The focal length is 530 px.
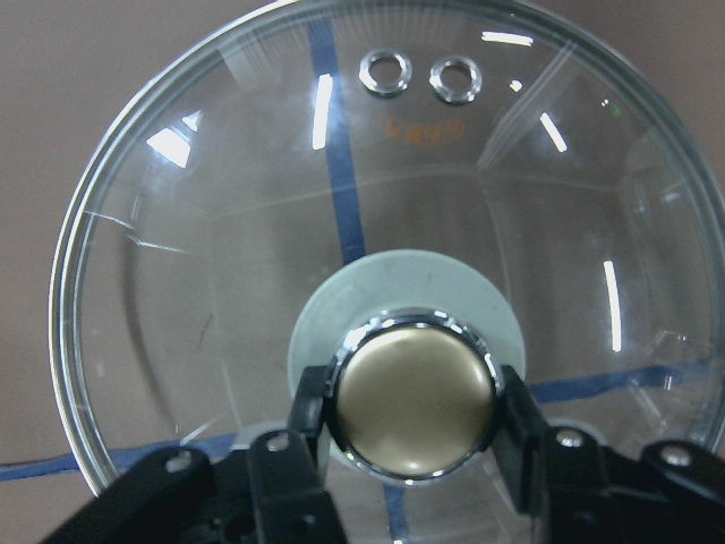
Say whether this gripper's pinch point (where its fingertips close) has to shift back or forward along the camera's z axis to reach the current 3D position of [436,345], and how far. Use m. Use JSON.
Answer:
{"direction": "back", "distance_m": 0.025}

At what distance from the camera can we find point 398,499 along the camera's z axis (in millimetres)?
241

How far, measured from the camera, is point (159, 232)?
226 mm

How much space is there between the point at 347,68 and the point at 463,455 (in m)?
0.157

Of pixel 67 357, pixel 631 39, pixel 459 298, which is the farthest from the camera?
pixel 631 39

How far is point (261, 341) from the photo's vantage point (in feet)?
0.763

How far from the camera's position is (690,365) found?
227 mm

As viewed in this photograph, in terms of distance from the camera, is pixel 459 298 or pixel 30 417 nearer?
pixel 459 298

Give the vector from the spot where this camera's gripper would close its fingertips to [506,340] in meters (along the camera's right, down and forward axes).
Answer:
(0.029, -0.017, 0.001)

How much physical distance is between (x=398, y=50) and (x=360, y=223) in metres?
0.072

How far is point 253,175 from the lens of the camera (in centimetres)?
22.3

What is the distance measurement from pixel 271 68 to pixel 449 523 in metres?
0.213

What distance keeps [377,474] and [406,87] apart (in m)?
0.152

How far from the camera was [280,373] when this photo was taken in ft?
0.769

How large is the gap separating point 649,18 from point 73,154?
247 mm

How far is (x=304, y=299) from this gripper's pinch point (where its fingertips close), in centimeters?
8.6

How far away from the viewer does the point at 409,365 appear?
0.440 ft

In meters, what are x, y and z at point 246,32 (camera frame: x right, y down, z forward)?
(-0.049, -0.093, 0.208)

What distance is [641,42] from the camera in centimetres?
21.8

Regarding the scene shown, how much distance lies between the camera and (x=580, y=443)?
10.9 centimetres

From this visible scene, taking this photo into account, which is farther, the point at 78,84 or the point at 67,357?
the point at 78,84

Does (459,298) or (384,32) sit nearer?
(459,298)

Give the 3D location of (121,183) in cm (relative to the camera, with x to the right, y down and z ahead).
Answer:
(-10.3, -3.6, 21.7)

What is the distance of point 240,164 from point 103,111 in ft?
0.201

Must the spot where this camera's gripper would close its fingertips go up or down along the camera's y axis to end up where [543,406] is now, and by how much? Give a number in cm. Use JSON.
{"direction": "down", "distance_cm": 2.2}

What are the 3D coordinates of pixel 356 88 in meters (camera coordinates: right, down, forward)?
(-0.006, -0.075, 0.218)

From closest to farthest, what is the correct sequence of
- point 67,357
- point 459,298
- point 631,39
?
1. point 459,298
2. point 67,357
3. point 631,39
